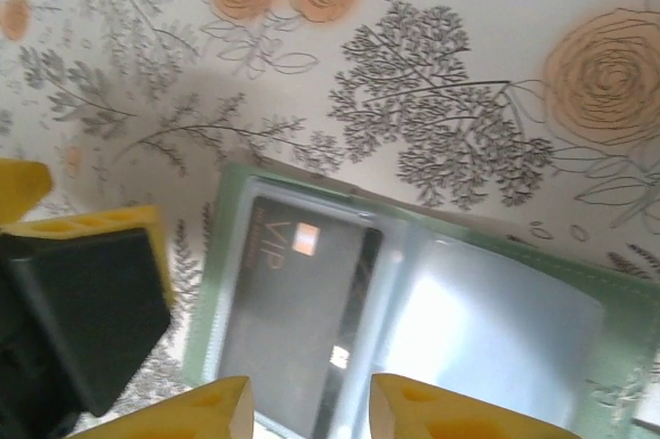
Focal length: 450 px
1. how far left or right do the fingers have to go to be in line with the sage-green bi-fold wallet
right 7.0 centimetres
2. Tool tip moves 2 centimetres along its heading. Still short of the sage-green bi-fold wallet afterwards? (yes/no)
yes
